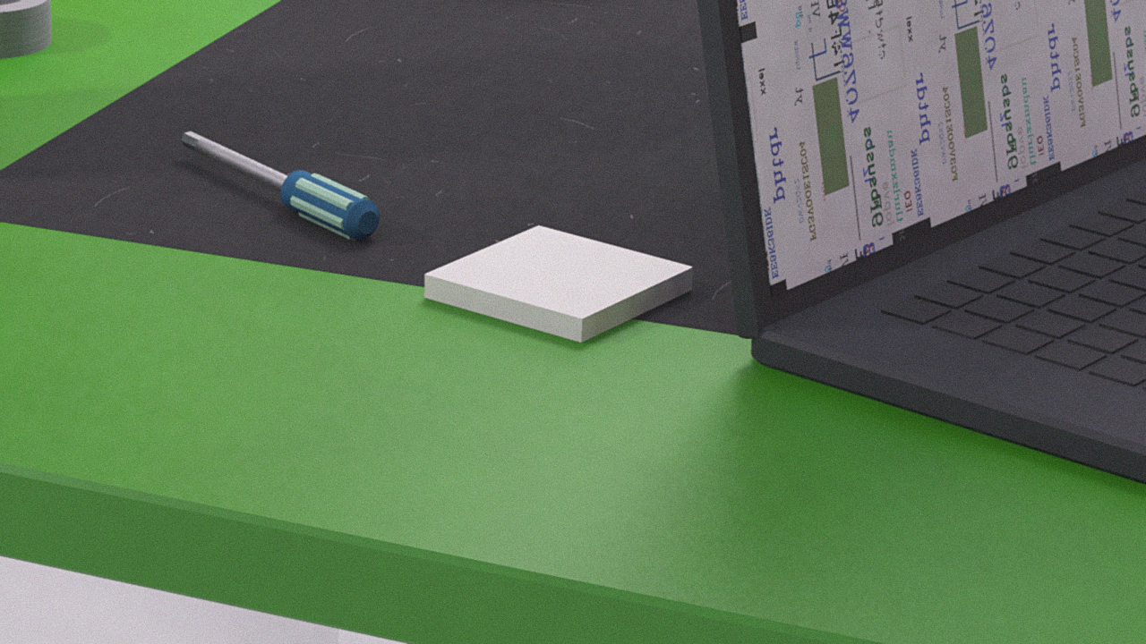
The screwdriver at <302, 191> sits 121.9 cm from the camera.
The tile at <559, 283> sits 115.2 cm from the camera.
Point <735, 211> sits 110.0 cm from the camera.
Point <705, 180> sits 128.1 cm from the camera.
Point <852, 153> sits 114.1 cm from the camera.
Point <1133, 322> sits 112.1 cm from the camera.
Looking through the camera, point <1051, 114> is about 123.1 cm away.
